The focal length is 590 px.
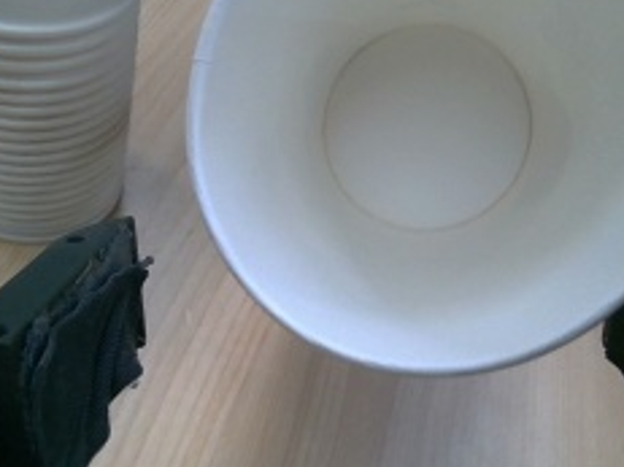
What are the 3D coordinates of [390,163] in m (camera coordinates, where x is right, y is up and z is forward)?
(0.017, 0.015, 0.126)

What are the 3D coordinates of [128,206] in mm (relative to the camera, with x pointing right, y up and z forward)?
(-79, 12, 253)

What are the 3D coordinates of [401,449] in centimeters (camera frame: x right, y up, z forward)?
(3.5, -8.5, 22.8)

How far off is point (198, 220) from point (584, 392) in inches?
7.69

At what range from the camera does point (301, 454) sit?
21.5 centimetres

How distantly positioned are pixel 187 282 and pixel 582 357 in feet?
0.63

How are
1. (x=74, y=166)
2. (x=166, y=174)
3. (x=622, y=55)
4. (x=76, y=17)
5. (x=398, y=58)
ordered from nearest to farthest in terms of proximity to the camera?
(x=622, y=55), (x=398, y=58), (x=76, y=17), (x=74, y=166), (x=166, y=174)

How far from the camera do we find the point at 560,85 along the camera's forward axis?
0.10m

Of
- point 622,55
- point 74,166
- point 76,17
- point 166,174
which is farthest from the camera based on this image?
point 166,174

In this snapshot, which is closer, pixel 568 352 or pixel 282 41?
pixel 282 41

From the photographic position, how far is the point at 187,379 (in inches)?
8.58

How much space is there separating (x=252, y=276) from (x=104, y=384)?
2.8cm

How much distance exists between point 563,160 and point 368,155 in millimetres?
40

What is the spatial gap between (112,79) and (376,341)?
136mm

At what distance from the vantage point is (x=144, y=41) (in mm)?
314

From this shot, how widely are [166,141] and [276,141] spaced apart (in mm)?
180

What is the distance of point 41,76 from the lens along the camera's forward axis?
0.17 meters

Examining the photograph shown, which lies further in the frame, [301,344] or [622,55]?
[301,344]

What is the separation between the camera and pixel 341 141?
12.6 centimetres

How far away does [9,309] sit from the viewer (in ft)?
0.23

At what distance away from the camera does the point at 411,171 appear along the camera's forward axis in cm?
12.5

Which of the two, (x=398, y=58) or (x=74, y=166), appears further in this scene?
(x=74, y=166)

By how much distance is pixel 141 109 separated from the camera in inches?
11.30
